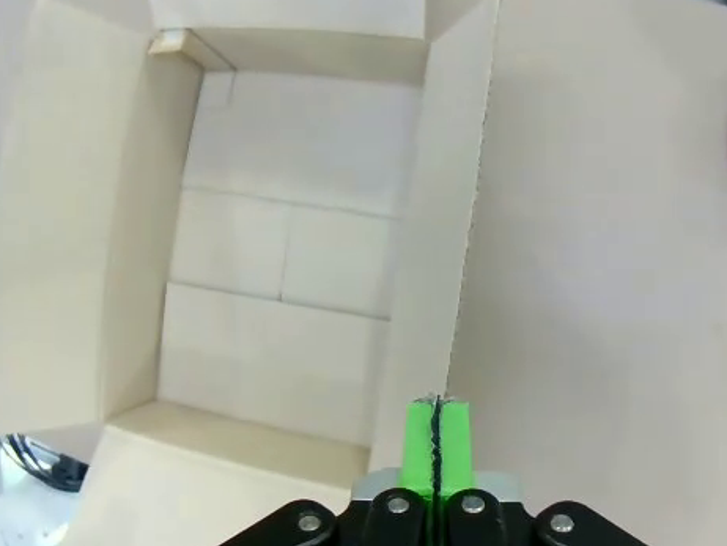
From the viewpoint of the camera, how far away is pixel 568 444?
0.479 metres

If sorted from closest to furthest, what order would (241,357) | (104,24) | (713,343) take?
(104,24) < (713,343) < (241,357)

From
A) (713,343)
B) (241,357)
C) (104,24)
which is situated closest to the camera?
(104,24)

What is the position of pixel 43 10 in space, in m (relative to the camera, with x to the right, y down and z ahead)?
(-0.246, -0.198, 0.353)

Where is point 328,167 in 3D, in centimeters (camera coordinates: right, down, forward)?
(-3.4, -9.8, 52.5)

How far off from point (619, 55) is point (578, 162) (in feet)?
0.373

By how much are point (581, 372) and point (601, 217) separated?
139 mm

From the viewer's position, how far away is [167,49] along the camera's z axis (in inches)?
17.54

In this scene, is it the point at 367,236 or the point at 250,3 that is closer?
the point at 250,3

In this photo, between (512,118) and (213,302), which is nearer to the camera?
(512,118)

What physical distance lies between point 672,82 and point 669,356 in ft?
0.836

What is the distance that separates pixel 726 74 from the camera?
442 millimetres

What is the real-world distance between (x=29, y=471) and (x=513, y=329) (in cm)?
73.9

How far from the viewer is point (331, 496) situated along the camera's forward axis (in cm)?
42.6

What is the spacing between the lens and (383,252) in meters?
0.514

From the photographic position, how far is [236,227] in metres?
0.545

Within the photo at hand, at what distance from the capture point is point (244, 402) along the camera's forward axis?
0.544 metres

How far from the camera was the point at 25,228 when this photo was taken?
0.387 meters

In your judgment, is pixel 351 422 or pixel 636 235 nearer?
pixel 636 235

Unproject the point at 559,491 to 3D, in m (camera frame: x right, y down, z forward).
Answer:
(0.179, 0.204, 0.481)

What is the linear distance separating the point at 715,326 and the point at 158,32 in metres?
0.568

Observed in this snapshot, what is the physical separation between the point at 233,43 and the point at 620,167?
1.190 ft

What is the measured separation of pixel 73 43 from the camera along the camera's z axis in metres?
0.388
